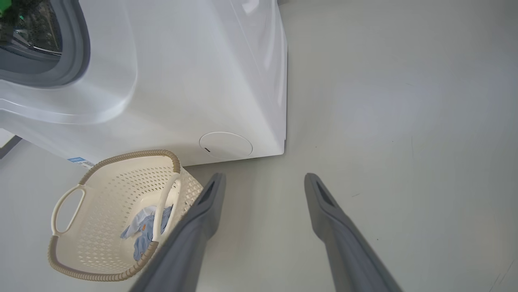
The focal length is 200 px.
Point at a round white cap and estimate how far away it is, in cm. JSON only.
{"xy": [225, 144], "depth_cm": 38.7}
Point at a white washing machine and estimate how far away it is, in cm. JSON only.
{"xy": [202, 81], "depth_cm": 25.4}
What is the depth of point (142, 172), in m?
0.45
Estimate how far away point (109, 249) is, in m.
0.43
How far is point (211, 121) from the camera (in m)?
0.33
